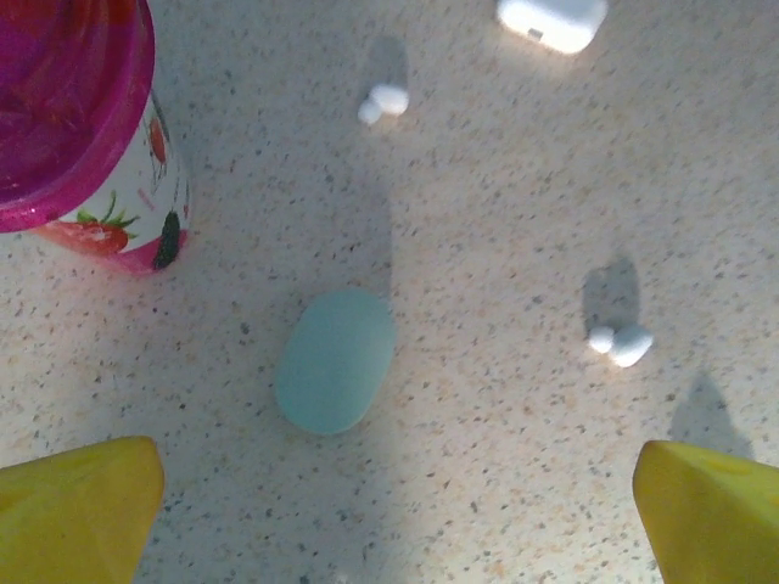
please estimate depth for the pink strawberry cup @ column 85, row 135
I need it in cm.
approximately 12.5 cm
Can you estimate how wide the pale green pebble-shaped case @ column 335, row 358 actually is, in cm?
approximately 4.1 cm
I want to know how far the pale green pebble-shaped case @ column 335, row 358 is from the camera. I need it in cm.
approximately 18.7 cm
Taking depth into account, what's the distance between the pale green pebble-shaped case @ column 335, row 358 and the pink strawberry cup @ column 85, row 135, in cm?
approximately 11.0 cm
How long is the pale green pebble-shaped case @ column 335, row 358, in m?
approximately 0.059 m
